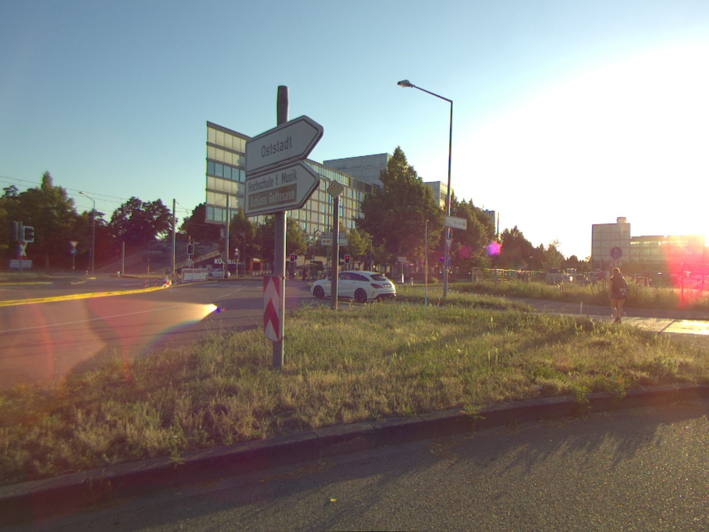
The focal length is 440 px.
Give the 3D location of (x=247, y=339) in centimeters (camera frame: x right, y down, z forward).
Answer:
(-177, 118, 734)

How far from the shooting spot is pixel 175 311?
40.2 ft

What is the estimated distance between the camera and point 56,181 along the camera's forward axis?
5955cm

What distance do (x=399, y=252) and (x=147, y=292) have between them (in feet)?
101

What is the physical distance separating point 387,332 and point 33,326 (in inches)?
280

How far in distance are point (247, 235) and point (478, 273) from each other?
151ft

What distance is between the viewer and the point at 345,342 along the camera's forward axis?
279 inches

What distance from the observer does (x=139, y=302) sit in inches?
556

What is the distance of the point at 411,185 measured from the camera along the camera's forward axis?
4725 cm

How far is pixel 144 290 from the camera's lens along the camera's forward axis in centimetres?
1927

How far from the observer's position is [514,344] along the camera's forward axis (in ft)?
24.2

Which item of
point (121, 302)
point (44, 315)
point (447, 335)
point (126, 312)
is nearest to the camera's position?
point (447, 335)

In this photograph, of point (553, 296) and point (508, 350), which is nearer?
point (508, 350)

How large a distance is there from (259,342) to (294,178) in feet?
10.4

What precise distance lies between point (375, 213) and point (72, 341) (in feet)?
134

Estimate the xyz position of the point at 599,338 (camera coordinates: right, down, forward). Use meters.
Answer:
(4.54, 1.29, 7.86)

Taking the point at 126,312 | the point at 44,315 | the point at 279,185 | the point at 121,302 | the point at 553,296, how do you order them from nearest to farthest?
the point at 279,185 < the point at 44,315 < the point at 126,312 < the point at 121,302 < the point at 553,296

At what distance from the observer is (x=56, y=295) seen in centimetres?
1490

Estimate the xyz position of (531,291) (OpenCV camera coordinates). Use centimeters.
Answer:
(1076, 149, 2596)

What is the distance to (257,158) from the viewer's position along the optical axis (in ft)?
18.4

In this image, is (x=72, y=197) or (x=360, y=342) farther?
(x=72, y=197)

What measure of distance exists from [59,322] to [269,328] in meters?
6.98
